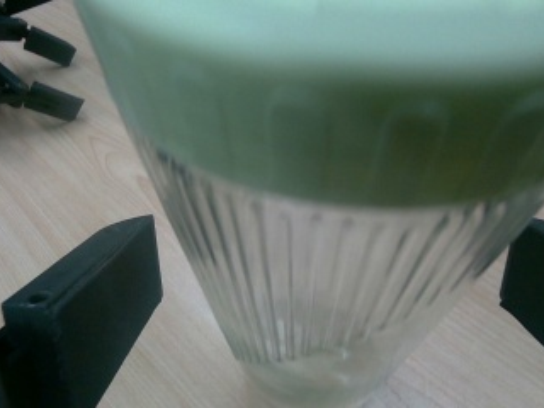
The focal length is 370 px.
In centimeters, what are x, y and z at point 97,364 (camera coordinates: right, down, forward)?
(-3.2, 2.9, 6.9)

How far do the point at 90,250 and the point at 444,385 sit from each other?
0.197 m

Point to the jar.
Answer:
(337,288)

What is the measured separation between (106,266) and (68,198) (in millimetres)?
257

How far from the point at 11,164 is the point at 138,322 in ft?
1.017

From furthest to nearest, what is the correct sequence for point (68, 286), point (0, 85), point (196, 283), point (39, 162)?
point (39, 162) → point (0, 85) → point (196, 283) → point (68, 286)

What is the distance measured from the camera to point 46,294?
6.1 centimetres

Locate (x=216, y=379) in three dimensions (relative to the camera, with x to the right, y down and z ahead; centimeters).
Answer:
(-3.0, 9.7, 20.6)

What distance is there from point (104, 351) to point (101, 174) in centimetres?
26.4

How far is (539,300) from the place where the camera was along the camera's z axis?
0.075 meters

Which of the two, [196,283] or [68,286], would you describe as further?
[196,283]

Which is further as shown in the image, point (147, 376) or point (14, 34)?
point (14, 34)

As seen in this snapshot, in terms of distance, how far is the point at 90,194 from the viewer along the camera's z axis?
295mm

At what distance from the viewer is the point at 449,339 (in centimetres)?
20.7

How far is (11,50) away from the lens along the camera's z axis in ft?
1.410

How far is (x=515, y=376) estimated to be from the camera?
0.632 ft

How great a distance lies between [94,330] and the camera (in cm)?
6.8

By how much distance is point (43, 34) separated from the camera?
378 mm
